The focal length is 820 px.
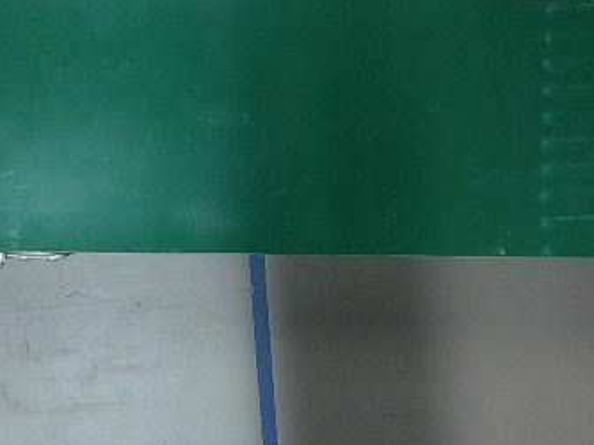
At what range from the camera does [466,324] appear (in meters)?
0.554

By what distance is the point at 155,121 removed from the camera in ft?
1.514

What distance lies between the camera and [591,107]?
48.2 cm

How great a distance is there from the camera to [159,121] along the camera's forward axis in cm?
46.2

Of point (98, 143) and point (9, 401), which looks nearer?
point (98, 143)

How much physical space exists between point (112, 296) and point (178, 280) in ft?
0.145

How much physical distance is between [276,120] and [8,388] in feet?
0.827

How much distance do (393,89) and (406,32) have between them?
0.109ft

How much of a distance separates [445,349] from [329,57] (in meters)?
0.213

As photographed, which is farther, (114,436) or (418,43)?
(114,436)

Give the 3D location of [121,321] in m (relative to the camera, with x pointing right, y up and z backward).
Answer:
(-0.115, -0.065, -0.536)

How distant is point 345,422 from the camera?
552mm

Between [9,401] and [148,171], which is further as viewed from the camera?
[9,401]

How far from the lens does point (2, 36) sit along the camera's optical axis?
17.76 inches

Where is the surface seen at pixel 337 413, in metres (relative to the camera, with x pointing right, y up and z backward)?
(0.026, -0.127, -0.551)

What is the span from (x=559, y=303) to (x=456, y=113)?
16.5 cm

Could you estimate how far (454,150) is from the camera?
0.476 m

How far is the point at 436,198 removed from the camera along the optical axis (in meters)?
0.476

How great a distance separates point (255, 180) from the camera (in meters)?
0.467

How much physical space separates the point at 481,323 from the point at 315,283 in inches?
4.47

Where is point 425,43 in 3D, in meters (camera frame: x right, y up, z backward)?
(0.074, 0.103, -0.472)
